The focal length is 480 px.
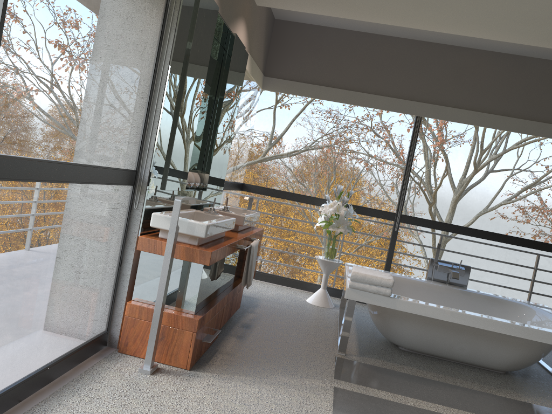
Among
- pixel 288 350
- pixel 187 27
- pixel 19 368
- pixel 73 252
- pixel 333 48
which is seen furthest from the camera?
pixel 333 48

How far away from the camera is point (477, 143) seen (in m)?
16.5

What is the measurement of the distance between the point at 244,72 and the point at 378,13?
1.32 metres

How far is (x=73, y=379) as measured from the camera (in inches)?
94.9

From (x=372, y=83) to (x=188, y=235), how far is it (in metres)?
3.33

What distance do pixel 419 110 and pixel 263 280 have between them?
2.60 m

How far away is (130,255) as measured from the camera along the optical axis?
2.87 m

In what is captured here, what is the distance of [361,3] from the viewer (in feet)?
13.2

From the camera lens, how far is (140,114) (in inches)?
216

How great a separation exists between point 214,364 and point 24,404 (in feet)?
3.65

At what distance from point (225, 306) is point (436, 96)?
338cm

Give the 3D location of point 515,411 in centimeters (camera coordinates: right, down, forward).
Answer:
(157, 137, 313)

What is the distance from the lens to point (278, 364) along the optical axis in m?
3.15

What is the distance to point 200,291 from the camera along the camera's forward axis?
113 inches

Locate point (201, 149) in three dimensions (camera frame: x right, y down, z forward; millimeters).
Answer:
(-621, -441, 4002)

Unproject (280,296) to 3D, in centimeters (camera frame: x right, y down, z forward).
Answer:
(4, 99, 502)

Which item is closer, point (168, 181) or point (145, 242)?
point (145, 242)

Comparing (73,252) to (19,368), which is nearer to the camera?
(19,368)

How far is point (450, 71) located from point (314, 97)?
1.51m

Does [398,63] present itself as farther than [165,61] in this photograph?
Yes

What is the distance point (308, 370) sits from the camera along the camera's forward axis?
3133 mm

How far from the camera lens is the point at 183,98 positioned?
306cm

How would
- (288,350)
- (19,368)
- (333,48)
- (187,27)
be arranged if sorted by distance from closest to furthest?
(187,27) → (288,350) → (19,368) → (333,48)
